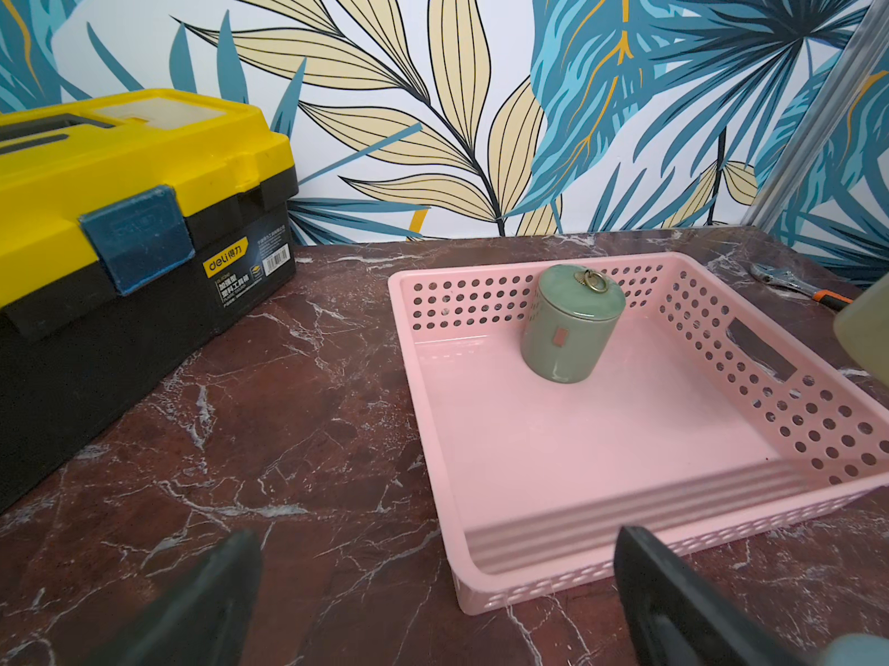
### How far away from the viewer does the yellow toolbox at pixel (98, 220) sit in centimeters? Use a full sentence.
The camera is separated from the yellow toolbox by 25 centimeters.

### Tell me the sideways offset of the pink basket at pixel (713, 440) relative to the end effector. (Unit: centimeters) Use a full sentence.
To be in line with the pink basket, the fingertips should slide 25 centimeters right.

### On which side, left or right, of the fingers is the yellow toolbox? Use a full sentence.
Aligning the TCP with the yellow toolbox requires a shift to the left.

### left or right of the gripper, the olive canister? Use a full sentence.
The olive canister is positioned to the gripper's right.

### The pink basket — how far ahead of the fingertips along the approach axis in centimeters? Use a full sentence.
In the gripper's forward direction, the gap from the tips to the pink basket measures 20 centimeters.

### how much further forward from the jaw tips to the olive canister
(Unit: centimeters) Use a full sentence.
The olive canister lies ahead of the gripper tips, along the gripper axis, by 24 centimeters.

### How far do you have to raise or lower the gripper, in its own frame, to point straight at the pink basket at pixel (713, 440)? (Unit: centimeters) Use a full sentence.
The TCP, moving up or down in the end effector's frame to center on the pink basket at pixel (713, 440), needs to go 15 centimeters down.

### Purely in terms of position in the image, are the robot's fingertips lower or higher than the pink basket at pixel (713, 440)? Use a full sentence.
The robot's fingertips are lower in the image.

